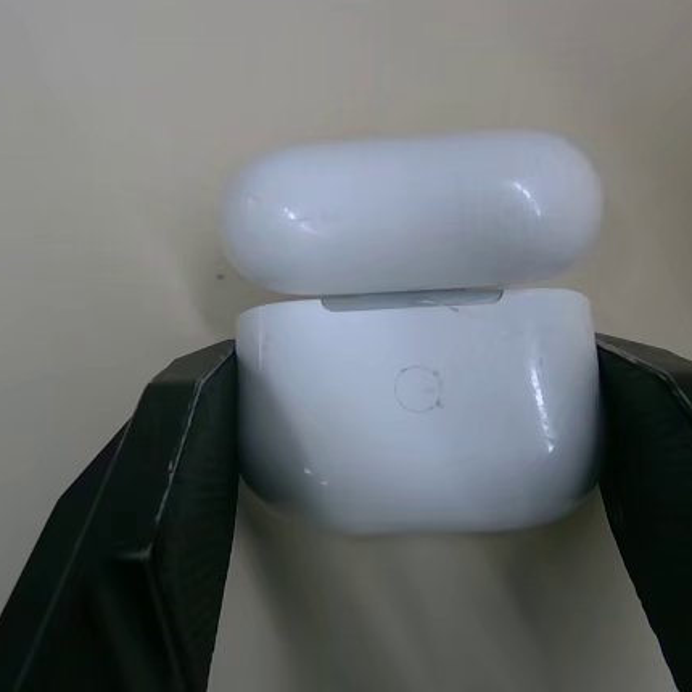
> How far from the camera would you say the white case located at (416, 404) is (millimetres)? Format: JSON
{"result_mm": 81}
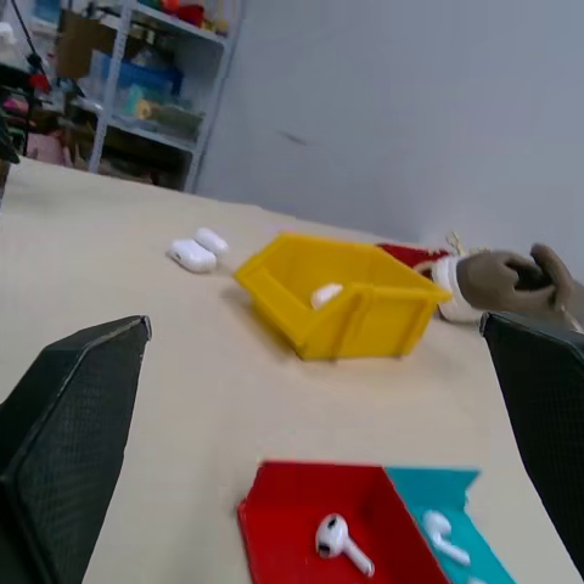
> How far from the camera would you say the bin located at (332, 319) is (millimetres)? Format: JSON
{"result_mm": 414}
